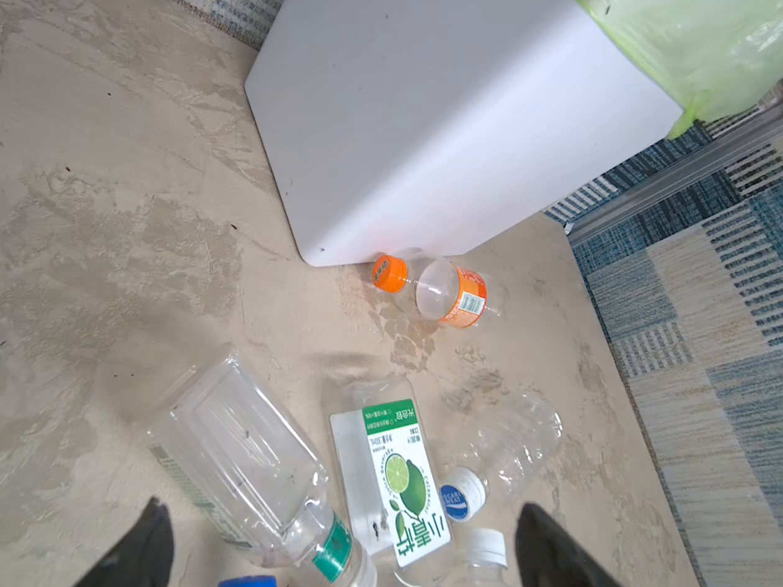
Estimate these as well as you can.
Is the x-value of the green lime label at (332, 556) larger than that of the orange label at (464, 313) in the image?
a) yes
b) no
b

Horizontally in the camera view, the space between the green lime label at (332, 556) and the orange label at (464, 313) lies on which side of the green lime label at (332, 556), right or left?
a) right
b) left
a

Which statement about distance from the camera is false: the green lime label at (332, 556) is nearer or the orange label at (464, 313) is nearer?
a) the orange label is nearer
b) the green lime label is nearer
a

